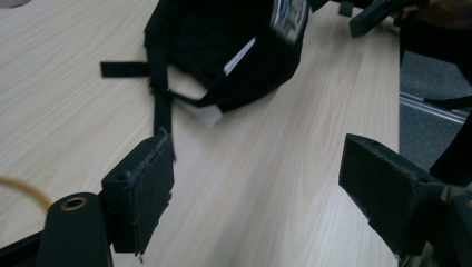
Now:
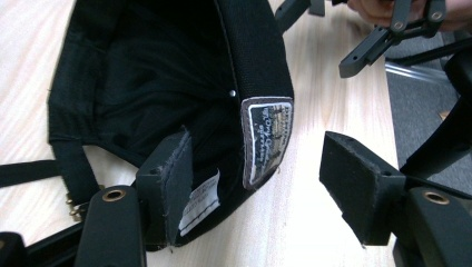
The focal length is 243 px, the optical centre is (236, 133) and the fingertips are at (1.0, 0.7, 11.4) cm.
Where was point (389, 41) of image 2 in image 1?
[389, 8]
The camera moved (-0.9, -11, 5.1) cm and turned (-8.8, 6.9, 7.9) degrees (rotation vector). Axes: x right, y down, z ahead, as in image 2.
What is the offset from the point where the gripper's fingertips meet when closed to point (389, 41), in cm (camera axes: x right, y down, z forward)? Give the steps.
Same point in image 1: (389, 8)
Lens distortion: small
Without the rotation = (389, 8) rotated by (8.8, -6.9, -7.9) degrees = (342, -53)
Parallax in y = -53 − 41 = -94 px
Pixels from centre = -53 − 133 = -186 px
Depth = (focal length × move down − pixels from centre × move ahead) / parallax = (243 × (-11) − (-186) × 5.1) / (-94) = (-2673 − (-948.6)) / (-94) = -1724.4 / (-94) = 18.3 cm
Right of the camera ≈ 11.7 cm
Down from the camera ≈ -7.0 cm
Offset = (right, down, depth) − fingertips = (11.7, -7.0, 18.3) − (1.0, 0.7, 11.4) = (10.7, -7.7, 6.9) cm
Would the fingertips close on that exact spot? no
